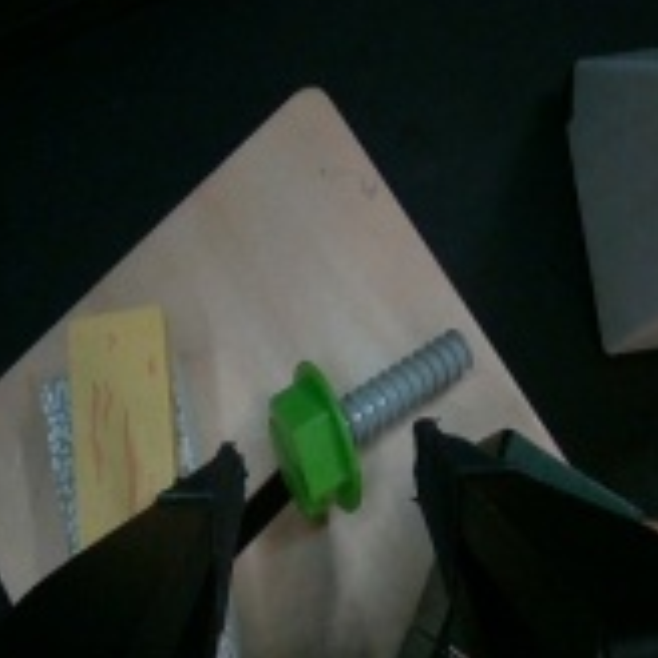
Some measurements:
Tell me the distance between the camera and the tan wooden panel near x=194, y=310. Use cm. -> It's roughly 20.3 cm from the lens.
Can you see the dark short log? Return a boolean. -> false
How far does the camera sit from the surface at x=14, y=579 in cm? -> 18.5 cm from the camera.
